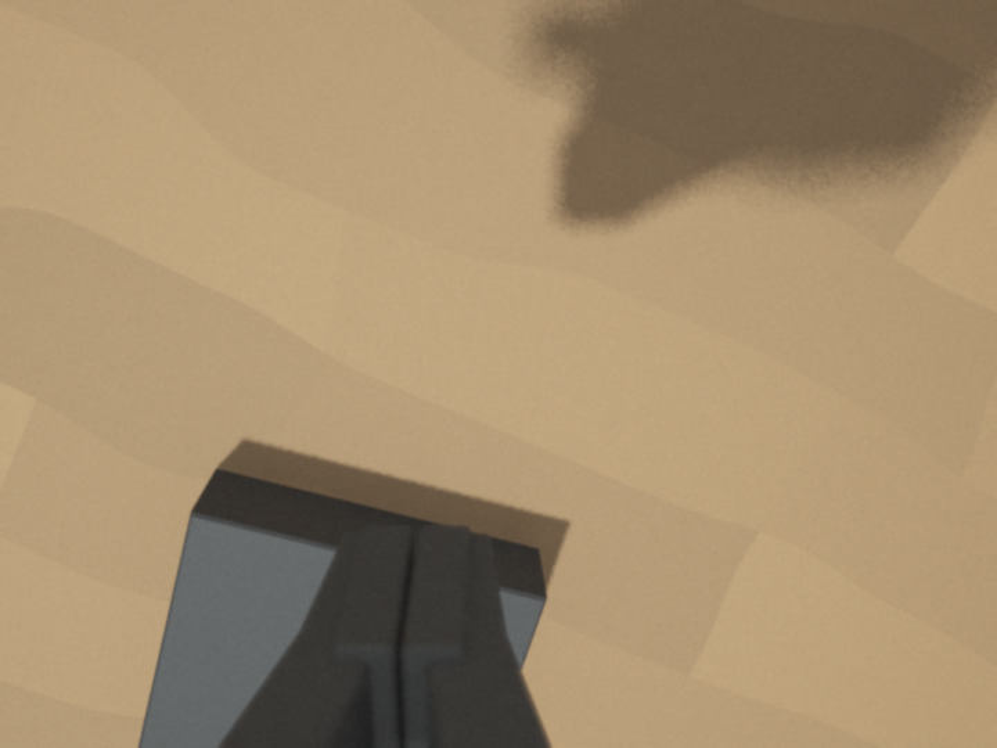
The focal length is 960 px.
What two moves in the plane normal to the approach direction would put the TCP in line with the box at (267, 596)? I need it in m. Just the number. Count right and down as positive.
-0.044, +0.063
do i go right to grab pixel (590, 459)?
yes
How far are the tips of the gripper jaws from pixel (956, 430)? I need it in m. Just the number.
0.182
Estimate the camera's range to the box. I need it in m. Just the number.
0.228
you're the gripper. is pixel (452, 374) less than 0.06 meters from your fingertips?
no
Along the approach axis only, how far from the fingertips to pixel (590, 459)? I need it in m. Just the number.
0.116
